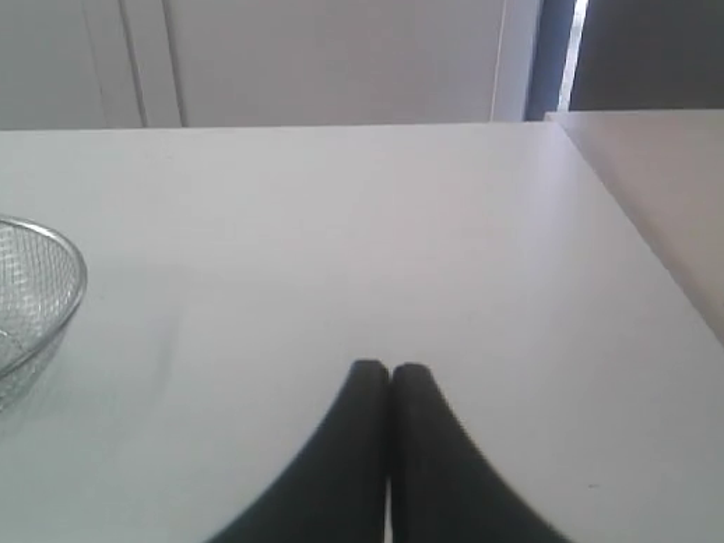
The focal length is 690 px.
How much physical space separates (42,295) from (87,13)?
1.758 feet

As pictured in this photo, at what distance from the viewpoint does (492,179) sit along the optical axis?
2.087 ft

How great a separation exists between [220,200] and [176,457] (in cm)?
28.4

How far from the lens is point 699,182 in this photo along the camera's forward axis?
2.113ft

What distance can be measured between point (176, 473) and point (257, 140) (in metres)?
0.419

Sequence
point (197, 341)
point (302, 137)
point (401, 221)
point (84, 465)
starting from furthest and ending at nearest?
point (302, 137) → point (401, 221) → point (197, 341) → point (84, 465)

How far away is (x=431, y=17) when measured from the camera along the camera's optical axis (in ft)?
2.840

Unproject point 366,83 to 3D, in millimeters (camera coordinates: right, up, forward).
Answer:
(6, 253, 913)

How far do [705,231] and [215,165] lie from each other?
17.72 inches

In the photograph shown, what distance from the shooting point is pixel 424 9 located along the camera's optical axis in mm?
861

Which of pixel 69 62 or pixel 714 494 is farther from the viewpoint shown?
pixel 69 62

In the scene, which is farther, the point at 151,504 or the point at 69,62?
the point at 69,62

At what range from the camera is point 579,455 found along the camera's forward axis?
0.377m

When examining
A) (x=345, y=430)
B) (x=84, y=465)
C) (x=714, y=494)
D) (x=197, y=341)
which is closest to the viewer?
(x=345, y=430)

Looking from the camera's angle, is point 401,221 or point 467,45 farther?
point 467,45

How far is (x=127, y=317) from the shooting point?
0.491m

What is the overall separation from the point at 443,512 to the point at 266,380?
372 millimetres

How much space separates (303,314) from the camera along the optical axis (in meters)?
0.484

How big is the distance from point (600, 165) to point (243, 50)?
48.3 centimetres

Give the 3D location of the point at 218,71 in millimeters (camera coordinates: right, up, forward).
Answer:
(-189, 265, 910)

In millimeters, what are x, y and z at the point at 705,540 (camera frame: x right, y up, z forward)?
(164, -128, 333)

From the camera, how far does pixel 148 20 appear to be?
2.865 feet

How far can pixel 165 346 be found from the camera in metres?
0.464
